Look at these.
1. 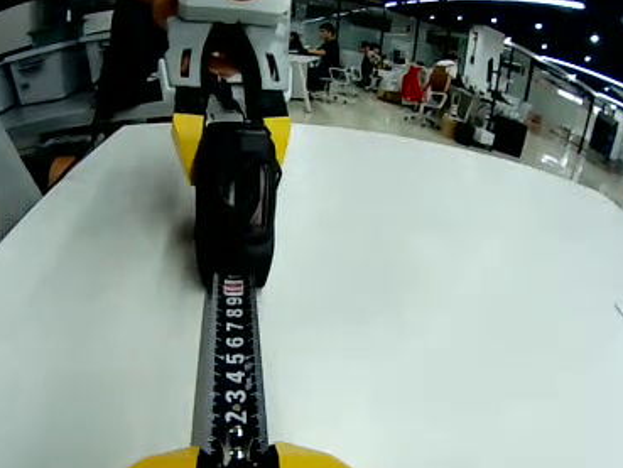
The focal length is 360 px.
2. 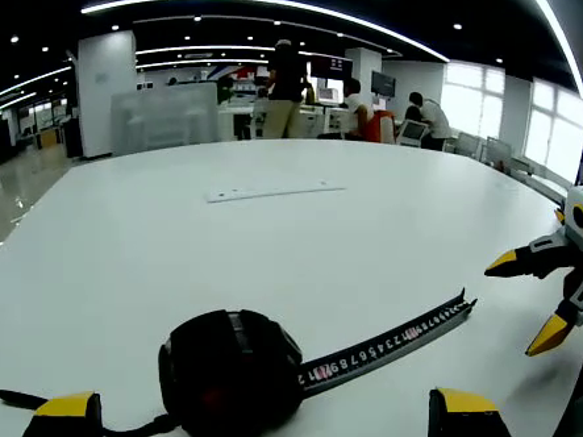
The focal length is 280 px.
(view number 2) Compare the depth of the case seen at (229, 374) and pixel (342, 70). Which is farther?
Pixel (342, 70)
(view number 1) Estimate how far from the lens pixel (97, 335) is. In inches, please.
6.2 inches
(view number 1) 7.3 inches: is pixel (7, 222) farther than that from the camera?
Yes
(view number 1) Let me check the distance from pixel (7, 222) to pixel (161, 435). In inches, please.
10.3 inches
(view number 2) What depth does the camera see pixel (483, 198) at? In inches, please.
26.2 inches
